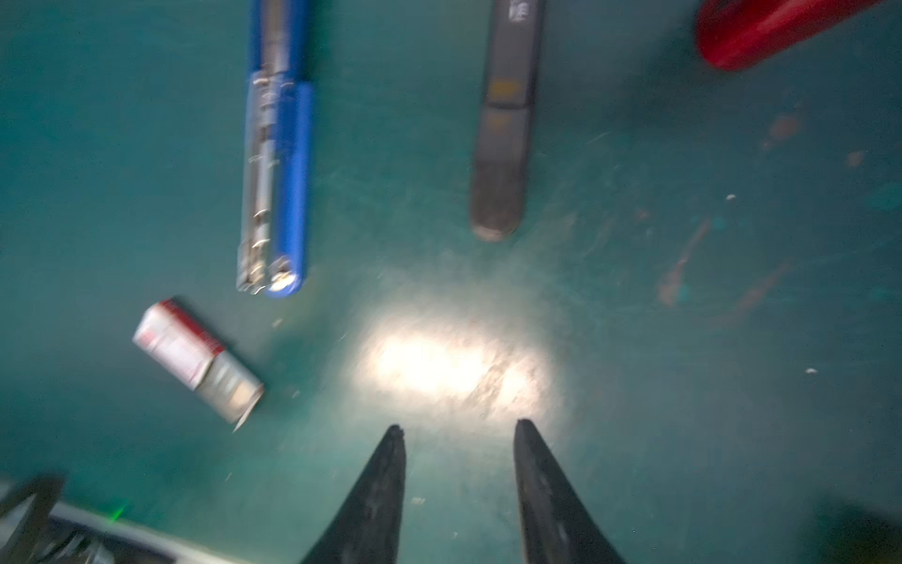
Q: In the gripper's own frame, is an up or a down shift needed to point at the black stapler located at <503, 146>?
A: up
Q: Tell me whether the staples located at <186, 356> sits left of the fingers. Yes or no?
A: yes
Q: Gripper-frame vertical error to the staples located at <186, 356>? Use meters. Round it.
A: down: 0.11
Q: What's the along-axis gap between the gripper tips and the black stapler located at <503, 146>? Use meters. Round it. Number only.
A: 0.16
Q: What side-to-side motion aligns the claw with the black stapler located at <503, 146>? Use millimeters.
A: right: 36
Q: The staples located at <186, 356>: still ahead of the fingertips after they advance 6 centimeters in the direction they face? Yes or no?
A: yes
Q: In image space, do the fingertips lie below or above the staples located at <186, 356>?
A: below
